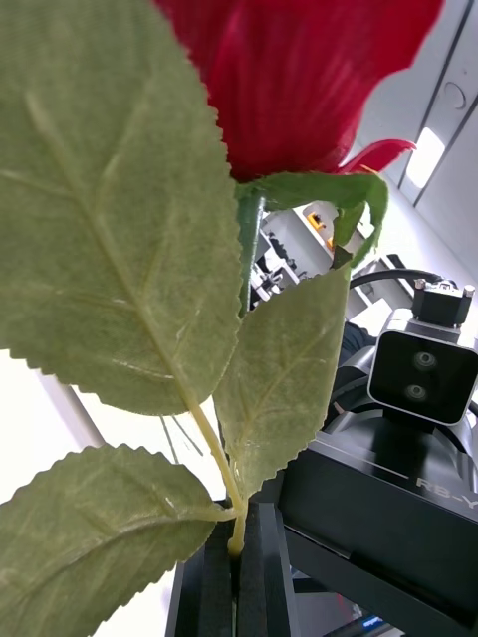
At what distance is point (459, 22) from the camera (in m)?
2.61

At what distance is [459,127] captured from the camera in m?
3.30

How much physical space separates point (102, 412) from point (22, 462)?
0.11 metres

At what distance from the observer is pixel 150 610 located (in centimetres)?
40.6

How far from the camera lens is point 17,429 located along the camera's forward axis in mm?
413

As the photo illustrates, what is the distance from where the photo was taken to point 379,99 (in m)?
4.15

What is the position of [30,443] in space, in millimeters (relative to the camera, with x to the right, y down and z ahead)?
(-222, 134, 417)

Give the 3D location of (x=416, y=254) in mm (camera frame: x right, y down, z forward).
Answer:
(2381, -856, 5148)

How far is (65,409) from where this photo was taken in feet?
1.61

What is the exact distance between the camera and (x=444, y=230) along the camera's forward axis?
4832 millimetres

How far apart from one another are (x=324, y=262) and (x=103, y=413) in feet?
17.78

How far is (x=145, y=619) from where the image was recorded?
39.5 centimetres

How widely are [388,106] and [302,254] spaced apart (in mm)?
2191

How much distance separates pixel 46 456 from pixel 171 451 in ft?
0.69

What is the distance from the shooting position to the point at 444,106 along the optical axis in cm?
328.2

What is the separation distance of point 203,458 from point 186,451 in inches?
1.69

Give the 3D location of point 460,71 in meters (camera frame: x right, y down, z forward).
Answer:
(1.662, -1.846, 2.870)
